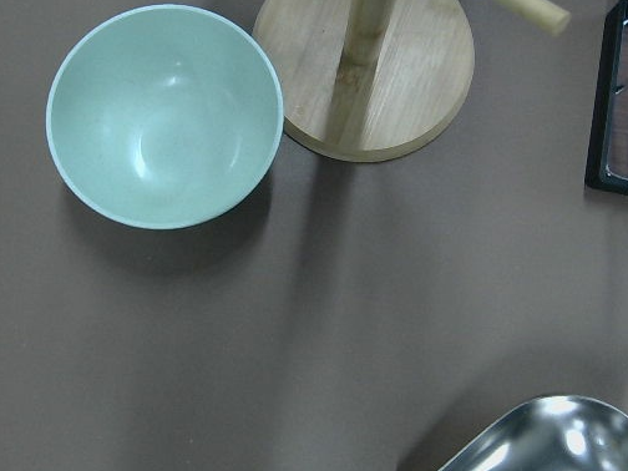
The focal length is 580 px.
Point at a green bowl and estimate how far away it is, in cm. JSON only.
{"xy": [162, 112], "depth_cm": 37.7}
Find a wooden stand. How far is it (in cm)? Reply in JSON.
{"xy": [380, 61], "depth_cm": 38.4}
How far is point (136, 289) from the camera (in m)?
0.367
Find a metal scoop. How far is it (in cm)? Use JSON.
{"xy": [541, 460], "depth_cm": 32.3}
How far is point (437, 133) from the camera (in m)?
0.385
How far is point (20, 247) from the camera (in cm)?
37.2
